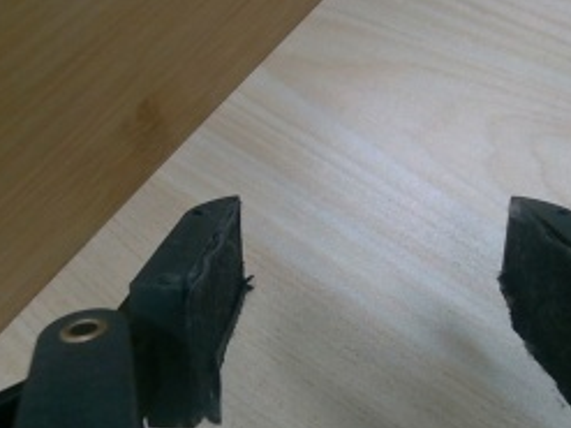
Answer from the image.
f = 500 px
**Question:** Work out how far the point at column 225, row 165 is from the camera's viewpoint.
**Answer:** 14.7 centimetres.

**Question:** Which one is farther, camera-wise: the point at column 350, row 61 or the point at column 537, row 278?
**Answer:** The point at column 350, row 61.

**Question:** Is the point at column 546, row 239 at less than 4 centimetres from the camera? Write 1 for yes and 0 for no.
**Answer:** 0

**Question:** Is the point at column 17, row 84 more in the foreground than the point at column 398, row 96? Write 1 for yes and 0 for no.
**Answer:** 1

**Question:** I want to know how far the point at column 384, row 98 is from the camera.
**Answer:** 15.1 centimetres.

